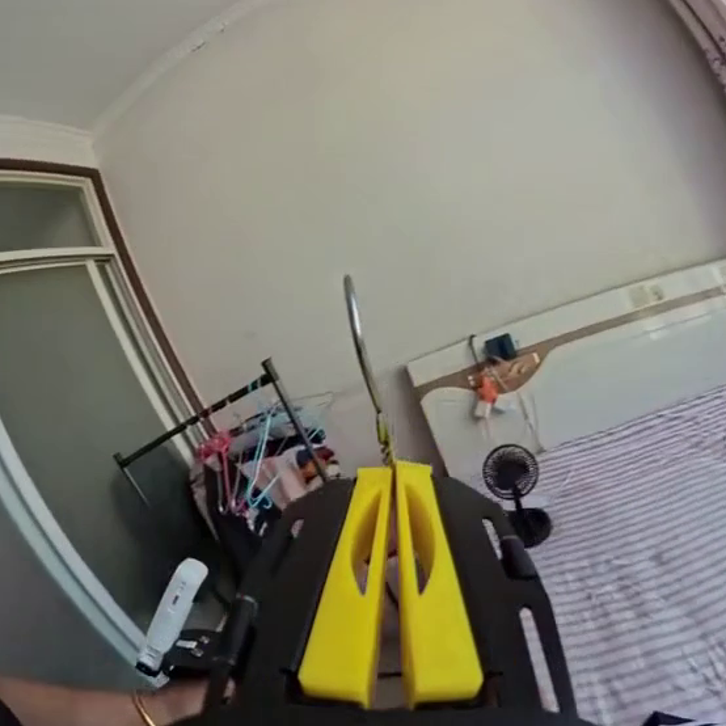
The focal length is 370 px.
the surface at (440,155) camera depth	143.0 centimeters
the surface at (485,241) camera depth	144.9 centimeters
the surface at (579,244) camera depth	136.5 centimeters
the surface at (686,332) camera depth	120.3 centimeters
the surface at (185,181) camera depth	165.2 centimeters
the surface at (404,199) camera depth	148.8 centimeters
